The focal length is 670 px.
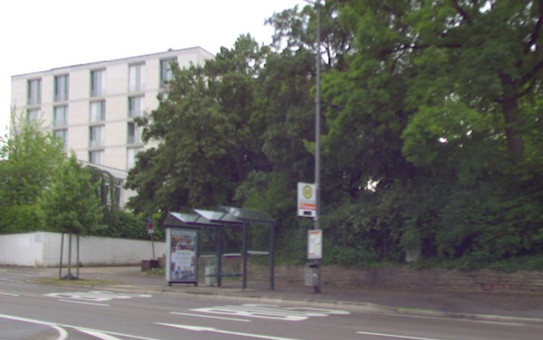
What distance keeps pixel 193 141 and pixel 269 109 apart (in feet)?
14.5

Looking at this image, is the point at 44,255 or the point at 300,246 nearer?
the point at 300,246

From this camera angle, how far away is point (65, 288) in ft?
90.7

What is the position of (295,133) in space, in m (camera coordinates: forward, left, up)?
(28.11, -1.01, 1.44)

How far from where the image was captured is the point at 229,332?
1271 cm

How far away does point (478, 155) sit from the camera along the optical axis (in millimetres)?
22409

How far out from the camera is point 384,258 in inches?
1055

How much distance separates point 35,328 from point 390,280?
14587 mm

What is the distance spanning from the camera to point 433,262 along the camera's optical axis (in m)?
24.0

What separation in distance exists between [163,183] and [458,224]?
22.5 m

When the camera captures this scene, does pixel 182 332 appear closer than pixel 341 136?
Yes

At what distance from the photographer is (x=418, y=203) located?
24963mm

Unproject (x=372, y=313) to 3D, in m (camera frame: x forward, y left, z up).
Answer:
(16.14, -2.48, -3.39)

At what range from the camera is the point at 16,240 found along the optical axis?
153 feet

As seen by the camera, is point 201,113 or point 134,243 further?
point 134,243

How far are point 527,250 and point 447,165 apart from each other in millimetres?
5184

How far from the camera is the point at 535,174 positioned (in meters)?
21.2

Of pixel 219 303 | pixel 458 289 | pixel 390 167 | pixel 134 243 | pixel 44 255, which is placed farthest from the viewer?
pixel 134 243

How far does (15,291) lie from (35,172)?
77.2ft

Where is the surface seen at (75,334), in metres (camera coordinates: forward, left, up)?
(12.57, 3.69, -3.00)

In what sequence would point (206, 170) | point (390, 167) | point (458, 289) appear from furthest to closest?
1. point (206, 170)
2. point (390, 167)
3. point (458, 289)

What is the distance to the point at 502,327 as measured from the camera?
12.7m

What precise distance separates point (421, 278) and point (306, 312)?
8489 millimetres
